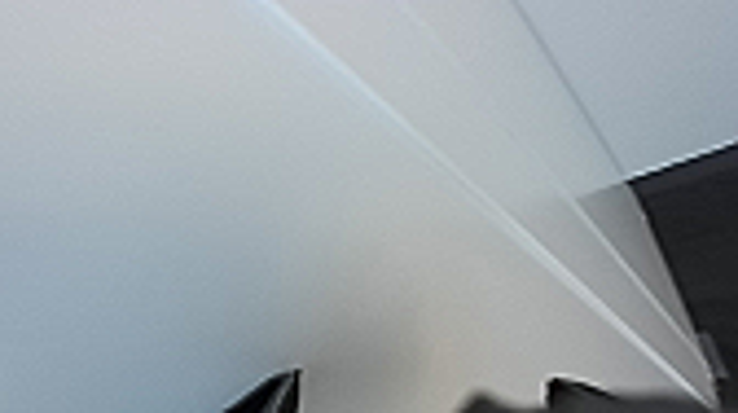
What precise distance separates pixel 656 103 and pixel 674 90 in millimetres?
40

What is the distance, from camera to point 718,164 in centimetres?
100.8

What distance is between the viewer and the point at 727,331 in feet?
2.858

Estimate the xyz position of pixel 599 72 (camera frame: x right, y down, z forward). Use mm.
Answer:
(515, -294, 814)

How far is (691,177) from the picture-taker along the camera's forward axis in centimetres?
105.0

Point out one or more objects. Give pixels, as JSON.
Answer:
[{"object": "white panel", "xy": [221, 199]}]

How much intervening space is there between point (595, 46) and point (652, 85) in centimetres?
18.6

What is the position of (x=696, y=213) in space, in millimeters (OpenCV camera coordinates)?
(902, 8, 1017)

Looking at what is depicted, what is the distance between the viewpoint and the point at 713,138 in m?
0.936

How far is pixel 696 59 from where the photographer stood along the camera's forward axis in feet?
2.534

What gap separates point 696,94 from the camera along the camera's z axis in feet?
2.755

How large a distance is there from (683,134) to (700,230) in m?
0.266

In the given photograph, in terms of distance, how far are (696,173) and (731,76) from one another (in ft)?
1.088

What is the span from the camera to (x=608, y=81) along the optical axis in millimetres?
829

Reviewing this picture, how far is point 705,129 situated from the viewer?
918mm
